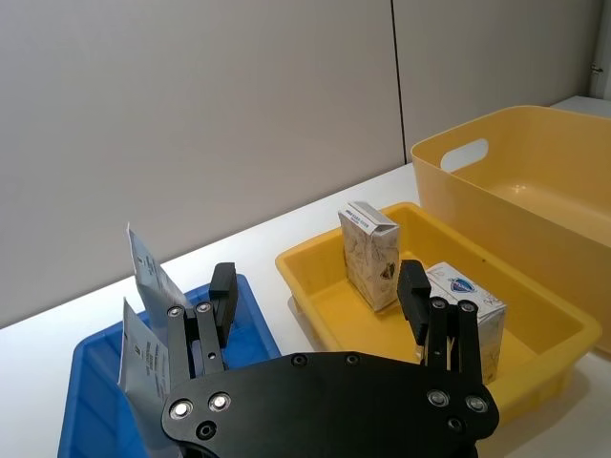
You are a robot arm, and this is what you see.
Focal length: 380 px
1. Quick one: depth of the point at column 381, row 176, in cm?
68.9 cm
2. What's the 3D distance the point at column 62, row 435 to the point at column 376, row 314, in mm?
302 mm
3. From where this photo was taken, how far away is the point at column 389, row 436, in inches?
4.0 in
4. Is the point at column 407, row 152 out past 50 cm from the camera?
yes
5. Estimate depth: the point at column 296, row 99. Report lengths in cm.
54.5 cm
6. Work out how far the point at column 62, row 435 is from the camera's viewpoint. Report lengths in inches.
12.0 in
